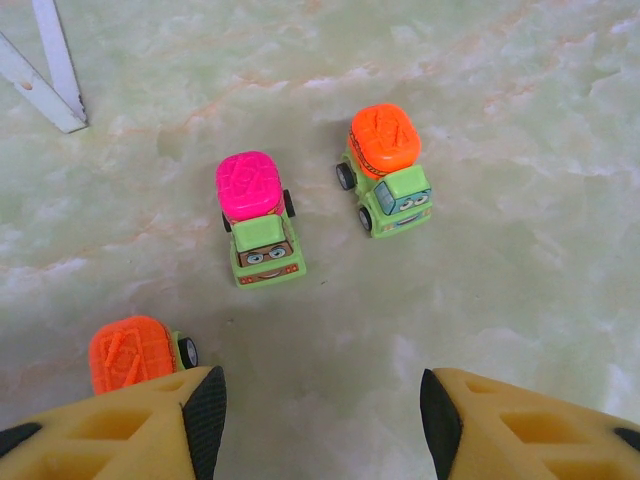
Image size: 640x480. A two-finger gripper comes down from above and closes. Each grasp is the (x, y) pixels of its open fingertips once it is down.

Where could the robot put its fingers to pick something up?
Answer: [[203, 241], [316, 216]]

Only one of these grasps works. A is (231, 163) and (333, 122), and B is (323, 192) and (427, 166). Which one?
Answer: B

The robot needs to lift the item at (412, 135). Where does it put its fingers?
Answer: [[329, 205], [432, 163]]

